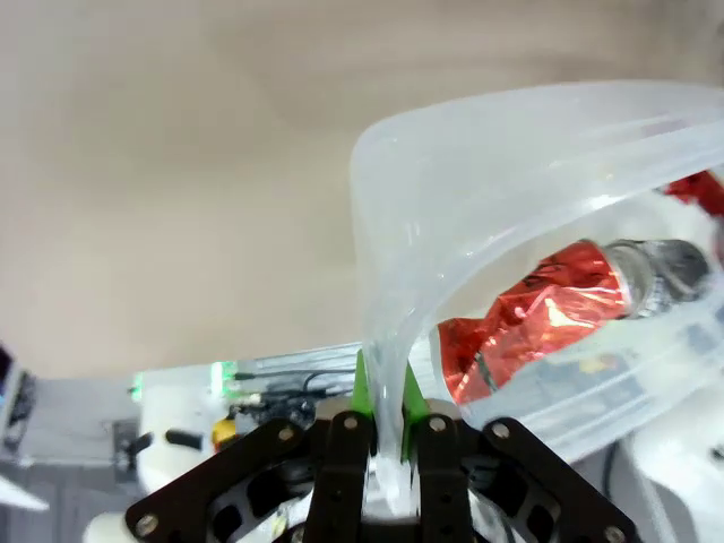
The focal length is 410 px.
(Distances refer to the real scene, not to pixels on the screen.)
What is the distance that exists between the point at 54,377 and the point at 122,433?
7.718 feet

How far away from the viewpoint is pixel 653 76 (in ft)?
0.925

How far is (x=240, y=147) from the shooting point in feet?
0.927

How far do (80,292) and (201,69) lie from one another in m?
0.257

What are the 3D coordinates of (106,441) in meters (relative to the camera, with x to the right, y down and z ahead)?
(-1.788, 1.151, 2.323)

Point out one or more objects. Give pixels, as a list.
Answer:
- crushed red aluminium can (533, 311)

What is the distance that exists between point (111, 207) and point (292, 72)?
0.183m

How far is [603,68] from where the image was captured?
0.905ft

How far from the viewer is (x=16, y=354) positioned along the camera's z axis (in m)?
0.389

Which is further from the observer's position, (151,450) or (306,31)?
(151,450)

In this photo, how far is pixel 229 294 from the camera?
38.3 cm

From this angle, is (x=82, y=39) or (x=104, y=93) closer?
(x=82, y=39)

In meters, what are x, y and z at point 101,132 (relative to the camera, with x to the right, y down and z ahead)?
(-0.192, -0.106, 0.247)

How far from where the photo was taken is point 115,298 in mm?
359

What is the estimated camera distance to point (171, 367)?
0.452m

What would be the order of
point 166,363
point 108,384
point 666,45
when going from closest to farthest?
point 666,45
point 166,363
point 108,384

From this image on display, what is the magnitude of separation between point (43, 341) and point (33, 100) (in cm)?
30.1

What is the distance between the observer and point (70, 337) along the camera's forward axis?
0.386 meters
